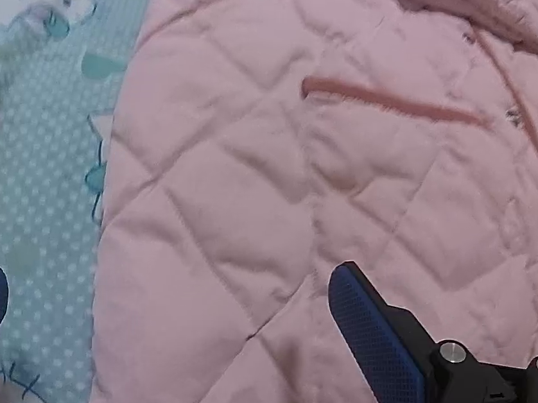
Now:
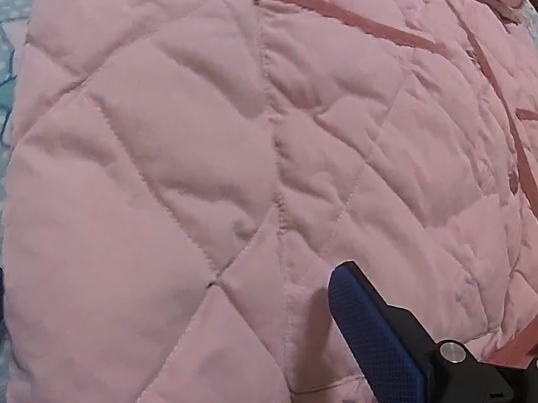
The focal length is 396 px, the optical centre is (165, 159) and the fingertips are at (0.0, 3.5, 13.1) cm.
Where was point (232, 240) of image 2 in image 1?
[271, 303]
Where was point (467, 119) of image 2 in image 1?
[496, 186]
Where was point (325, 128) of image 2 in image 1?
[358, 207]
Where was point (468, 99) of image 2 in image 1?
[500, 165]
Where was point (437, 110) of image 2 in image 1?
[464, 182]
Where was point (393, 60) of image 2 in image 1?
[426, 139]
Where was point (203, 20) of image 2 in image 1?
[257, 119]
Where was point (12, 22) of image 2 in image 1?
[99, 115]
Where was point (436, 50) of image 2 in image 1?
[473, 120]
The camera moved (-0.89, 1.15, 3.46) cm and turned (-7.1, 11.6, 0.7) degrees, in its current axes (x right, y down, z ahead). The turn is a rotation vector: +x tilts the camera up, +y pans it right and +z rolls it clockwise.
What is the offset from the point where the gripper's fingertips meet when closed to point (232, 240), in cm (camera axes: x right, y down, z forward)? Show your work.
Same point in image 1: (271, 303)
Lens distortion: too large to triangulate
Depth by eye ≈ 11.3 cm
Right of the camera = (x − centre x) × depth / focal length = (232 − 165) × 11.3 / 396 = 1.9 cm
Down from the camera = (y − centre y) × depth / focal length = (240 − 159) × 11.3 / 396 = 2.3 cm
From the fingertips = (right, down, depth) − fingertips = (1.9, 2.3, 11.3) − (0.0, 3.5, 13.1) = (1.9, -1.2, -1.8) cm
Would closing now pinch that exact spot? maybe
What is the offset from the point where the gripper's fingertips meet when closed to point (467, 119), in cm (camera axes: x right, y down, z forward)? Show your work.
Same point in image 1: (496, 186)
Lens distortion: too large to triangulate
Depth by eye ≈ 16.6 cm
Right of the camera ≈ 16.2 cm
Down from the camera ≈ -2.2 cm
From the fingertips = (right, down, depth) − fingertips = (16.2, -2.2, 16.6) − (0.0, 3.5, 13.1) = (16.2, -5.7, 3.5) cm
Would closing now pinch that exact spot? no
